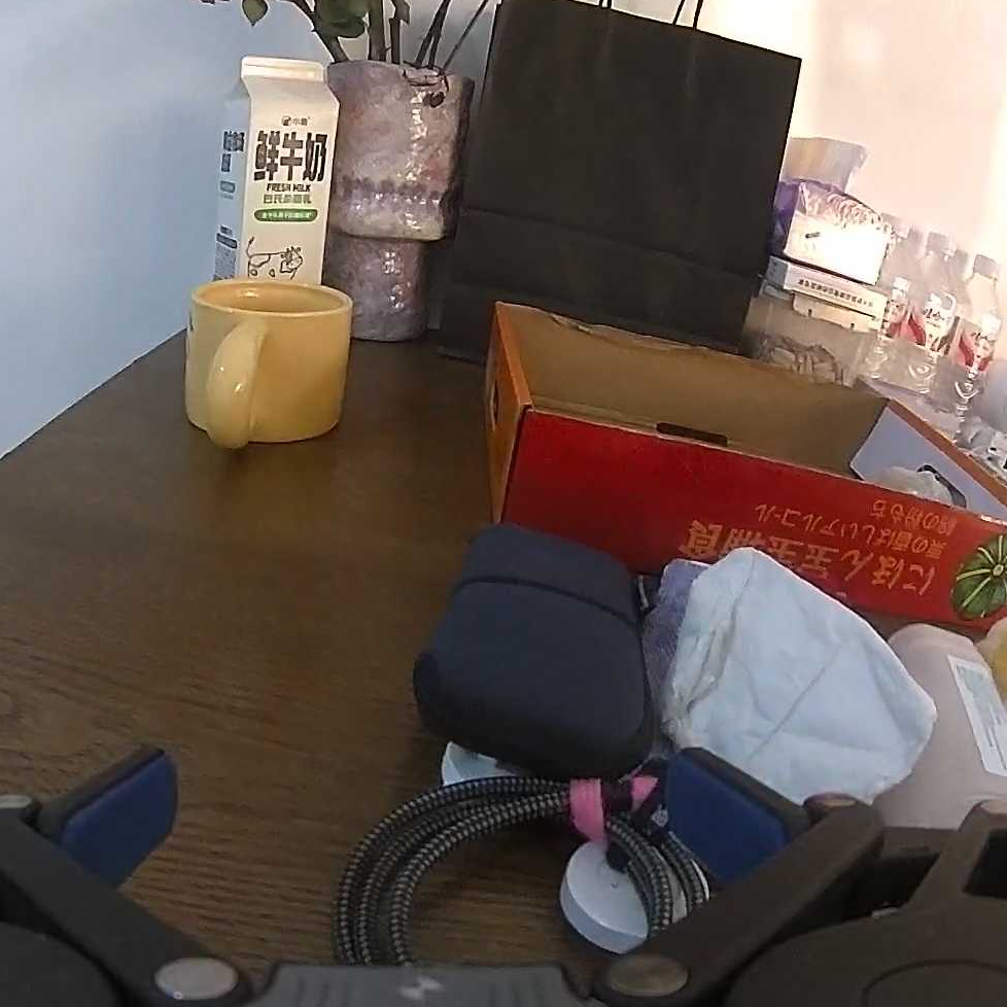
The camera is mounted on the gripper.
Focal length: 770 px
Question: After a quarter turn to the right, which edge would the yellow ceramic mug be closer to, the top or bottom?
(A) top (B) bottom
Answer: A

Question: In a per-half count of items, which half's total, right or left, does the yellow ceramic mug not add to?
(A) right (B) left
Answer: A

